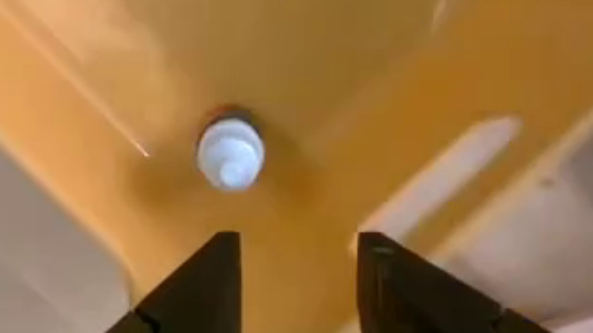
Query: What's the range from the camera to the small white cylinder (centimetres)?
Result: 18.2
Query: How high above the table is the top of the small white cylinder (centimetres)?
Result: 2.2
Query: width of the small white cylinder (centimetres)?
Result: 2.1
